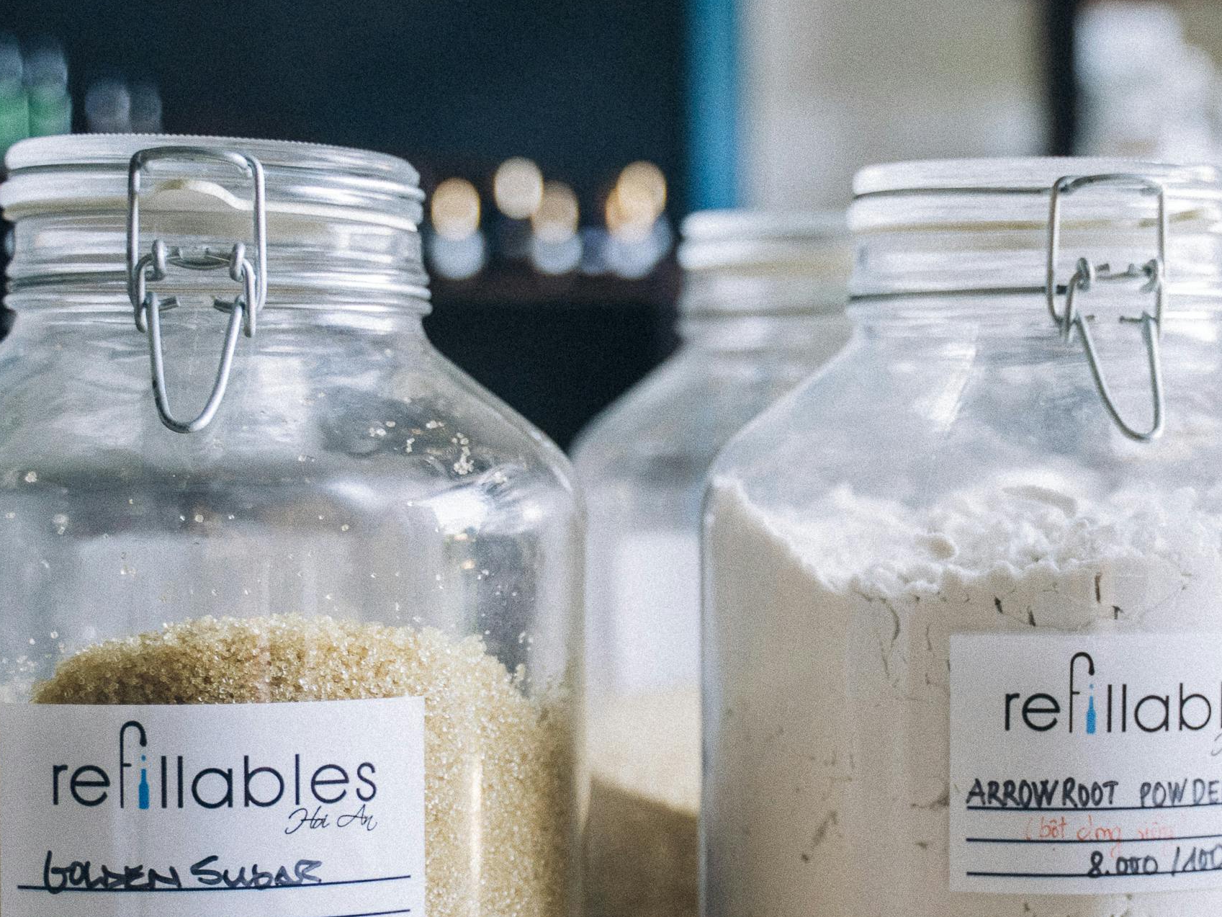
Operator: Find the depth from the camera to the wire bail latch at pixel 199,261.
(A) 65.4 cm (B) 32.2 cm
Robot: A
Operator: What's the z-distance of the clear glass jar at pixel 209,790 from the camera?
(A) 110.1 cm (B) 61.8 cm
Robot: B
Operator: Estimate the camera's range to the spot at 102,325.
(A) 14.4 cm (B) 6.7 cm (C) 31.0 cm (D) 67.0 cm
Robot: D
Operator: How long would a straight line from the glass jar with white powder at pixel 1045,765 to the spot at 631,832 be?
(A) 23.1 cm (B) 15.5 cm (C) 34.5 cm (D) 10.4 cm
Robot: A
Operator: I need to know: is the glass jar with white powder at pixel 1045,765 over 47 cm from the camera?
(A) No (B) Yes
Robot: B
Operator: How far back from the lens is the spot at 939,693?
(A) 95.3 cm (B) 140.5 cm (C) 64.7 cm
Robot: C
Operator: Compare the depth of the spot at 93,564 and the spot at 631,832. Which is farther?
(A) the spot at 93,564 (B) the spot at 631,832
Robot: B
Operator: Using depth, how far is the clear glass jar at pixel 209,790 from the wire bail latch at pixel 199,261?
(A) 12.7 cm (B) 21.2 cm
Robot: A
